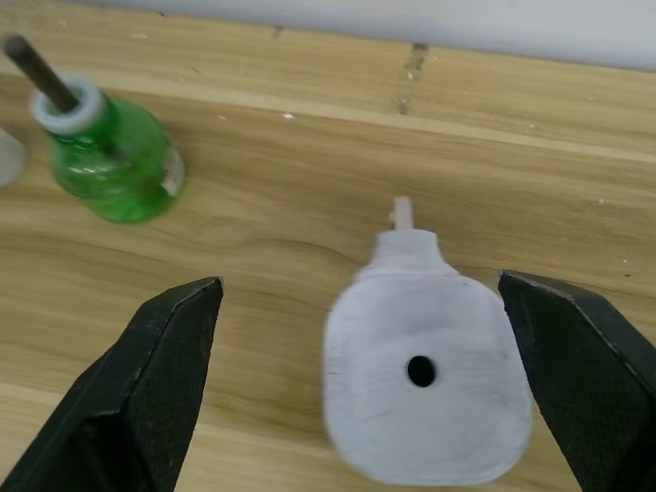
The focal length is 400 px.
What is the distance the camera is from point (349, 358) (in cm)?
11.2

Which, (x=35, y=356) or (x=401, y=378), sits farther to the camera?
(x=35, y=356)

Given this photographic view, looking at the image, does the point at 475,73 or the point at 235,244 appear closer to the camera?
the point at 235,244

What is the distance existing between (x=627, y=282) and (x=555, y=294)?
0.365 feet

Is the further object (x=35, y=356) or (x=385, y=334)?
(x=35, y=356)

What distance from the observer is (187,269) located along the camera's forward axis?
0.163 m

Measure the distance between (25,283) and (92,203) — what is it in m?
0.045

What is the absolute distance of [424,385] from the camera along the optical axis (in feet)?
0.351

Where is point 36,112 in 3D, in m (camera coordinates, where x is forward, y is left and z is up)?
(0.128, 0.095, 0.042)

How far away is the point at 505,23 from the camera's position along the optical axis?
19.0cm

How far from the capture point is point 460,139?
0.616 feet

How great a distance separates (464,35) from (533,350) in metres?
0.172

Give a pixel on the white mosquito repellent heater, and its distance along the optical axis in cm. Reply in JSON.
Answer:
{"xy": [425, 384], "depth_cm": 10.7}

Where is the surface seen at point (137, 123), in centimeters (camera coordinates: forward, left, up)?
(14.4, 6.9, 4.3)

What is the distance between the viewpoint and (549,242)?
16.7cm

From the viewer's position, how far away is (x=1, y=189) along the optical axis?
6.98 inches

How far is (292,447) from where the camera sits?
0.437 ft

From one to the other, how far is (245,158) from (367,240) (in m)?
0.068
